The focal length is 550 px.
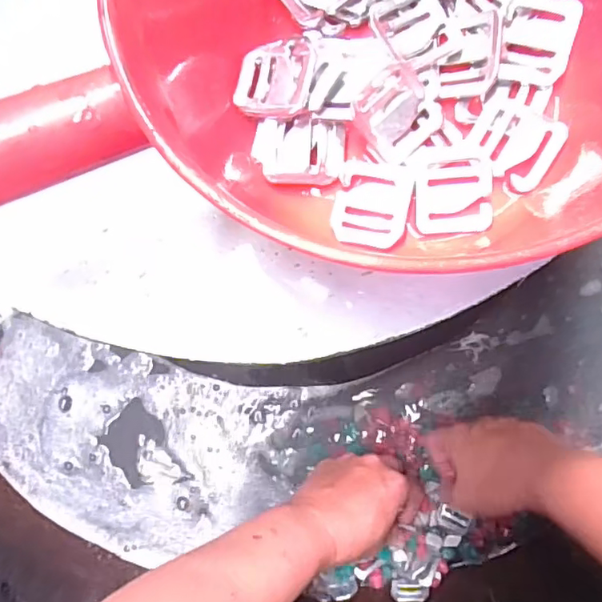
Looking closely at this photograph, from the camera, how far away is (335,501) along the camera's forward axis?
38.4cm

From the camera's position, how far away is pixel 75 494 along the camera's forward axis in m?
0.481

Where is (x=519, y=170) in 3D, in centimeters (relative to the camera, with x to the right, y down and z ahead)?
(8.9, -5.3, 22.2)

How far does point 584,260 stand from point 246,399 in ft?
1.040

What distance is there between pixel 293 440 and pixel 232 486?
6.6 cm

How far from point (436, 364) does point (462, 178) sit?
0.885 ft

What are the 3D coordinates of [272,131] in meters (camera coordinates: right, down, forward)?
(-0.012, -0.071, 0.229)

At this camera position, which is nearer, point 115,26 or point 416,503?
point 115,26

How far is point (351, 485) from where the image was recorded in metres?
0.395

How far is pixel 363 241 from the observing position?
0.737 ft

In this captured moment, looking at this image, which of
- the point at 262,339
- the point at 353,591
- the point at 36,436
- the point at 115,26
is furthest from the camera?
the point at 36,436

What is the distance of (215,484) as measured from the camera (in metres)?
0.471

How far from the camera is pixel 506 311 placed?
1.528ft

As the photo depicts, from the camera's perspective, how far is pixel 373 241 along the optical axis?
0.224m

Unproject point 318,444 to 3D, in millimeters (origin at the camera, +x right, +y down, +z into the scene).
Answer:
(15, 124, 471)

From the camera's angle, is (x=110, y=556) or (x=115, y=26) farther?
(x=110, y=556)

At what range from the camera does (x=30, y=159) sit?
0.505 feet

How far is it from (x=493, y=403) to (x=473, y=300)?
0.265 meters

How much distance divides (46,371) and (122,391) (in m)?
0.077

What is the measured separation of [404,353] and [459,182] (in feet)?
0.872

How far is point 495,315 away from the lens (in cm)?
46.6

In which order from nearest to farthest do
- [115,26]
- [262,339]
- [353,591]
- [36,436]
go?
[115,26], [262,339], [353,591], [36,436]

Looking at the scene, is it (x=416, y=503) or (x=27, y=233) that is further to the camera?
(x=416, y=503)
